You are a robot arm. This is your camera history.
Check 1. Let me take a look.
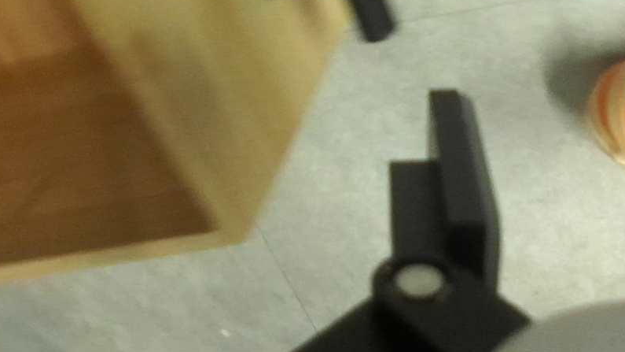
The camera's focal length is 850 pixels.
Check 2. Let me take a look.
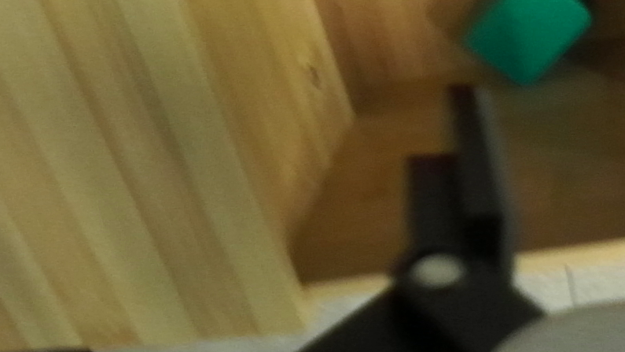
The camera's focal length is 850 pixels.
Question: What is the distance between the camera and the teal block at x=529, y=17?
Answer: Its depth is about 0.309 m.

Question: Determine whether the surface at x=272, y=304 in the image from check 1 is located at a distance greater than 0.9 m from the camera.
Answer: No.

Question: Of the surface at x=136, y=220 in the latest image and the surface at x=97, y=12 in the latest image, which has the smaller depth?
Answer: The surface at x=97, y=12 in the latest image, I think.

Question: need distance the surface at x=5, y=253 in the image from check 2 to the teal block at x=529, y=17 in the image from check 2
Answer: Roughly 0.197 m.

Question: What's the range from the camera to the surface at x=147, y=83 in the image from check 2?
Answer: Roughly 0.227 m.

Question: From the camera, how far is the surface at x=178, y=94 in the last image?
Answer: The depth is 0.226 m.

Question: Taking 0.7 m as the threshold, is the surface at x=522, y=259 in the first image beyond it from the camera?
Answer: No.

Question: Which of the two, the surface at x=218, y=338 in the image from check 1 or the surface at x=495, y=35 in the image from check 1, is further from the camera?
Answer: The surface at x=218, y=338 in the image from check 1, I'd say.

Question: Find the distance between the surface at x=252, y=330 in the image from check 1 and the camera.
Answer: Around 0.508 m.

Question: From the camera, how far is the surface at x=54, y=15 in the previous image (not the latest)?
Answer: Looks like 0.374 m.

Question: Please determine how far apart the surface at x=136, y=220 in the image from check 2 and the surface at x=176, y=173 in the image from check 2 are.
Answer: About 0.024 m apart.

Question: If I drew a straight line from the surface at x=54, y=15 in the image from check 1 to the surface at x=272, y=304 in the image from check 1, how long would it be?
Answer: I get 0.200 m.

